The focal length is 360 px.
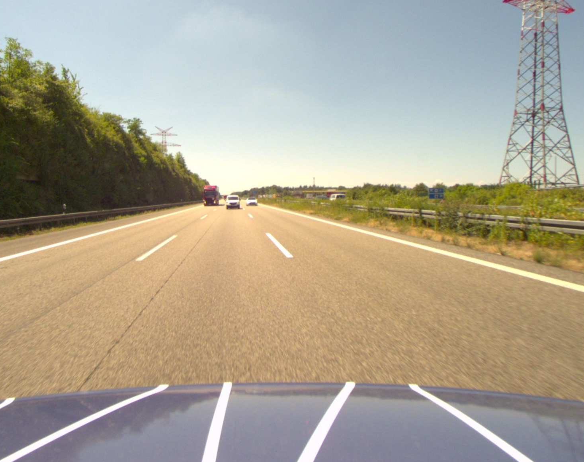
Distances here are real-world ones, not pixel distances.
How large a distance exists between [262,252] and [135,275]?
13.6 ft

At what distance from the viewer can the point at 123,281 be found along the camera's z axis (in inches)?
274

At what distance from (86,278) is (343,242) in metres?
8.26

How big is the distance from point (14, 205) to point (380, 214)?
19.6 meters

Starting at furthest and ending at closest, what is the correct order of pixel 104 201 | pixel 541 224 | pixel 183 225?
pixel 104 201 → pixel 183 225 → pixel 541 224

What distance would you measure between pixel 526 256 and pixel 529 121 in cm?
8478

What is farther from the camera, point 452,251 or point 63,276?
point 452,251

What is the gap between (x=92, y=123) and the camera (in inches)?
1320

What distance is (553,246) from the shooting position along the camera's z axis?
10.1m

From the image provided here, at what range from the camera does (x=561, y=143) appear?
82.7 m

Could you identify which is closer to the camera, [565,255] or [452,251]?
[565,255]

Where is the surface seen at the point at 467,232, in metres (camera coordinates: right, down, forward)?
(5.70, 0.01, 13.63)

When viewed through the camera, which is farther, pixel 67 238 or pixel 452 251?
pixel 67 238

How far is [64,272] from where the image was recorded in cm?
782

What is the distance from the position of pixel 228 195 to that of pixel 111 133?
1665 cm

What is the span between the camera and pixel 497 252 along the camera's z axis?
34.8 ft

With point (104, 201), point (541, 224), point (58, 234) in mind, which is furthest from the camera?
point (104, 201)

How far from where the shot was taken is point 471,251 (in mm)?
10947

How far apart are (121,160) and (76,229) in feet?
73.4

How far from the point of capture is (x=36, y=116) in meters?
21.7

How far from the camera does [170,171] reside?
229 feet

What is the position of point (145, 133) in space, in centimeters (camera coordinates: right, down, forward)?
(-2409, -1572, 5442)

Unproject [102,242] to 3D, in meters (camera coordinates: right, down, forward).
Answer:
(-7.46, 0.48, 13.05)
